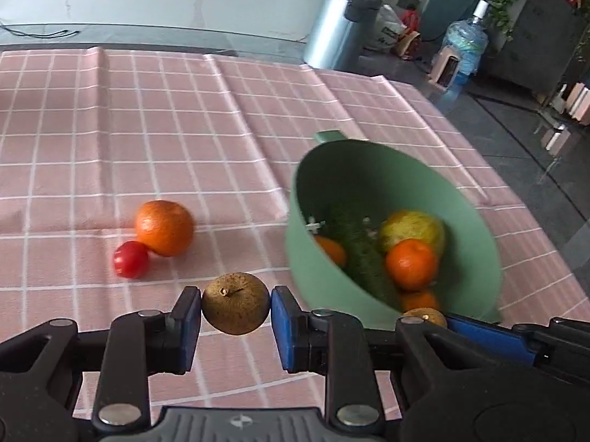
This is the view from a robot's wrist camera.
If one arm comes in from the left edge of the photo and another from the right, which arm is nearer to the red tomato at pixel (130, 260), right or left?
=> Left
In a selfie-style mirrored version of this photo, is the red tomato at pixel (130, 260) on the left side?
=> No
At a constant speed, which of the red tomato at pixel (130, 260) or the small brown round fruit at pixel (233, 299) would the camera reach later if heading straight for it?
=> The red tomato
